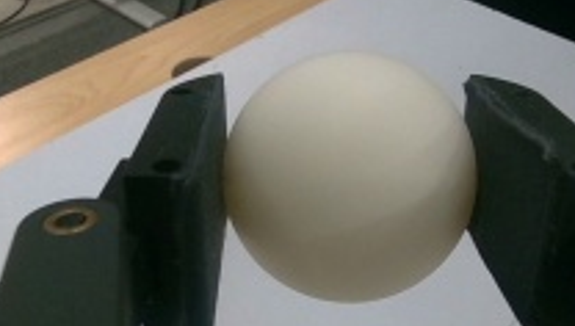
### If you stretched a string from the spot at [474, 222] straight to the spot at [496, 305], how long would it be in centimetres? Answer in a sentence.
I get 23.8 centimetres.

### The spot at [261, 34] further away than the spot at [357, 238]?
Yes.

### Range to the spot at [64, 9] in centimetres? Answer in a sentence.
It's roughly 209.5 centimetres from the lens.

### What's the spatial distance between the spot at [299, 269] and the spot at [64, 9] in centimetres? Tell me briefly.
Somewhere around 220.4 centimetres.

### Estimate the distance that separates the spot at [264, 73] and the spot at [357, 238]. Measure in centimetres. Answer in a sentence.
I get 40.7 centimetres.

